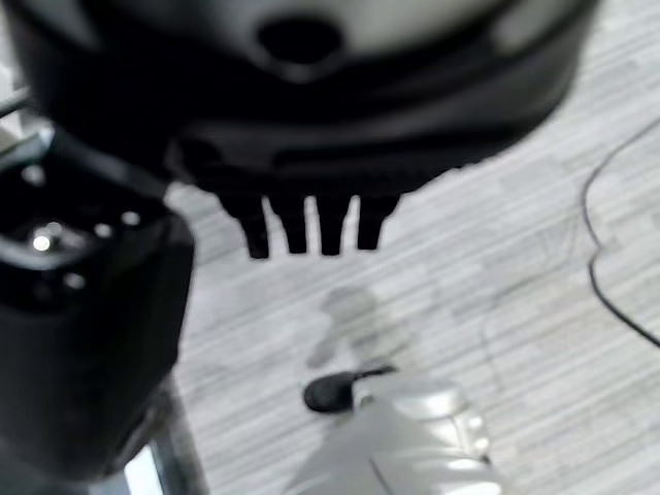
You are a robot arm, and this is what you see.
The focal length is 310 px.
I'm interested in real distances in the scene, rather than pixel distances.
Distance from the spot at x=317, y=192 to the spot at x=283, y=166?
0.015 m
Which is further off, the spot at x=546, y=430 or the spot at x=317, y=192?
The spot at x=546, y=430
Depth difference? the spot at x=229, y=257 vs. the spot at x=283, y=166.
0.612 m
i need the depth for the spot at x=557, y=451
0.554 m
